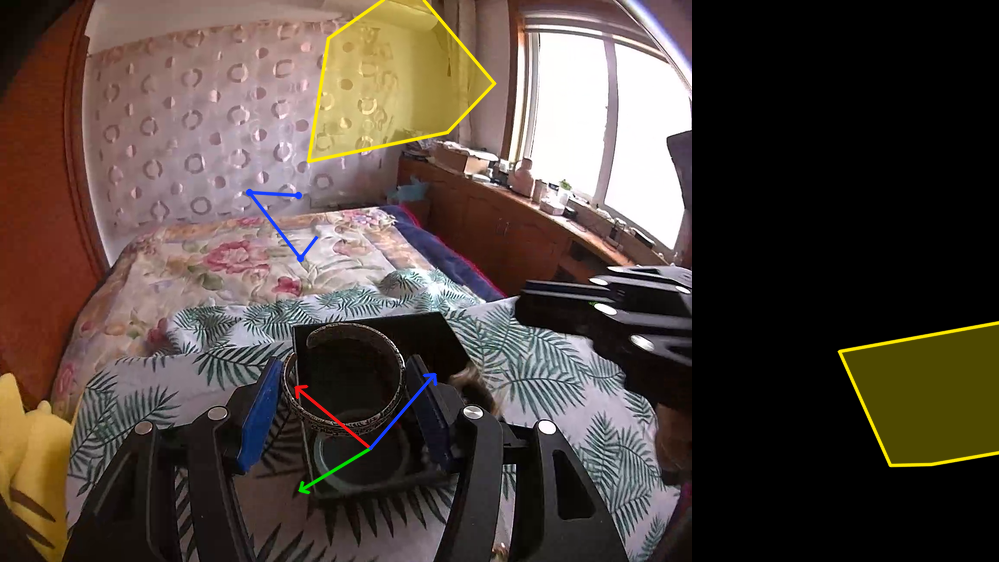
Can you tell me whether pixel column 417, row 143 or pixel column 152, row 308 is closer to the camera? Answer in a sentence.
It's pixel column 152, row 308.
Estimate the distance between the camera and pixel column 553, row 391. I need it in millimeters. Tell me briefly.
Close to 210 millimetres.
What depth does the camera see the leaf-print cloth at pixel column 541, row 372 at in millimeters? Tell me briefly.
Roughly 233 millimetres.
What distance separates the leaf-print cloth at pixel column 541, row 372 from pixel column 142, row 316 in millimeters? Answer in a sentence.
My estimate is 885 millimetres.
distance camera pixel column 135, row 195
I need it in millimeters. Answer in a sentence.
Its depth is about 1362 millimetres.
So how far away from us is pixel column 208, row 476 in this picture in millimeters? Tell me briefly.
46 millimetres from the camera.
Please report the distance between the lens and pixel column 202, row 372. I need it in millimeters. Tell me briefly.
Close to 221 millimetres.
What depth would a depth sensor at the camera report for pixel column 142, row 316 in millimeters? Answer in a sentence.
I'd say 597 millimetres.
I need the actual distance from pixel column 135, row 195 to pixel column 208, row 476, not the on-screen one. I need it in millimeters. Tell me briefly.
Best guess: 2116 millimetres.
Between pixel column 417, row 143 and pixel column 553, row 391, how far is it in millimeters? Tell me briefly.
Around 2072 millimetres, point to point.
